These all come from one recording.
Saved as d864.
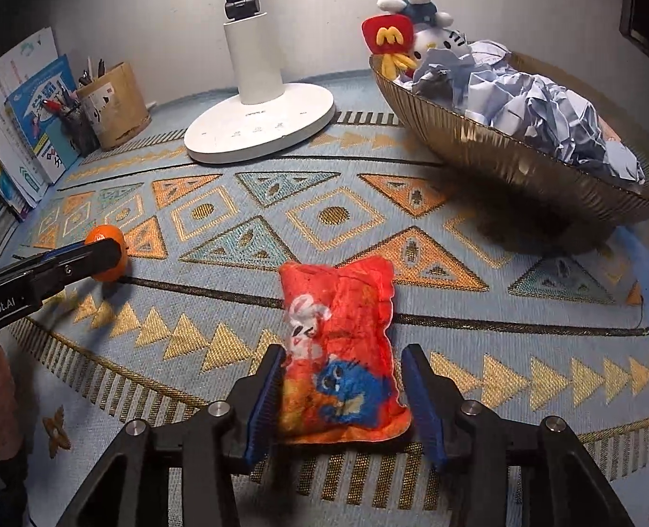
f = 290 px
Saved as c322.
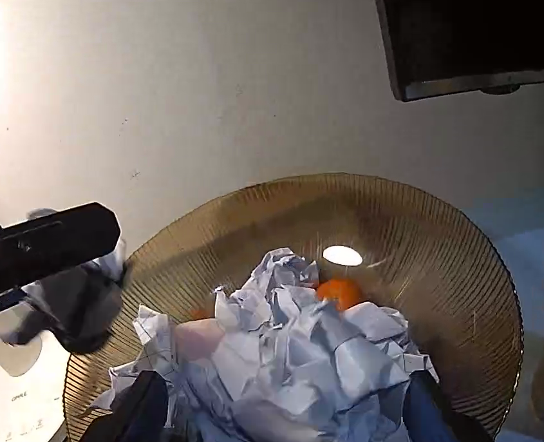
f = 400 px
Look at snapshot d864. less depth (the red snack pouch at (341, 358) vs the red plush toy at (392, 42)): the red snack pouch
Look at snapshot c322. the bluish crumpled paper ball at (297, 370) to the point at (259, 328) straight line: 4 cm
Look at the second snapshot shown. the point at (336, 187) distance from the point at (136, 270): 17 cm
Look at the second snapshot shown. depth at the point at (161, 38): 25 cm
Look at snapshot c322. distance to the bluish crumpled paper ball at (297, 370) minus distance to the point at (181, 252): -15 cm
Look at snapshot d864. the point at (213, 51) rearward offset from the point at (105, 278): 14 cm
